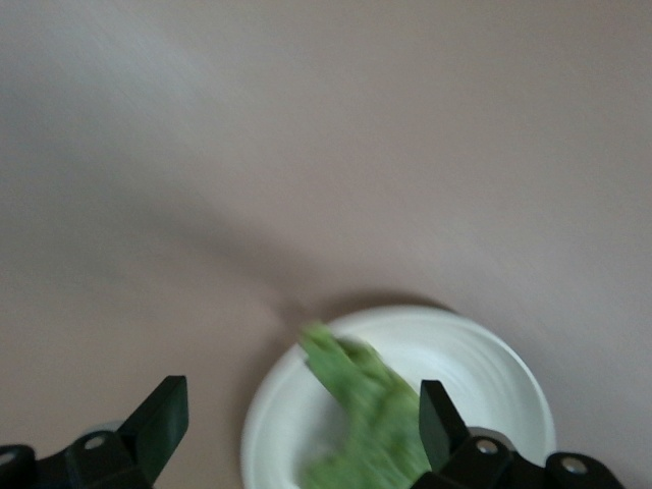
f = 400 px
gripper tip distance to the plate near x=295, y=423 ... 104 mm.
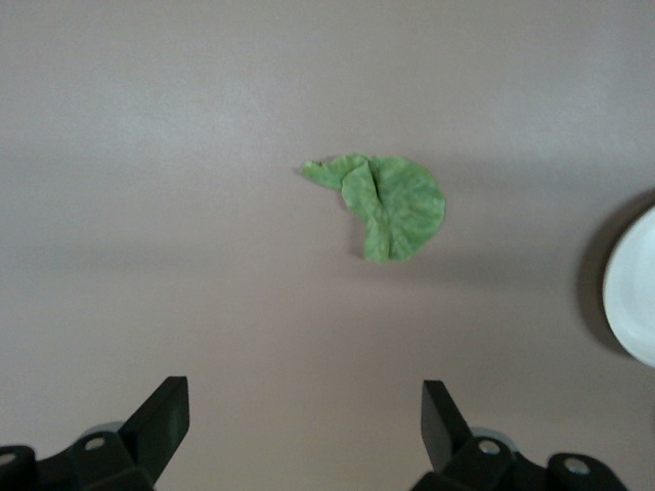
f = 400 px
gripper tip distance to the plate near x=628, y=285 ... 404 mm.
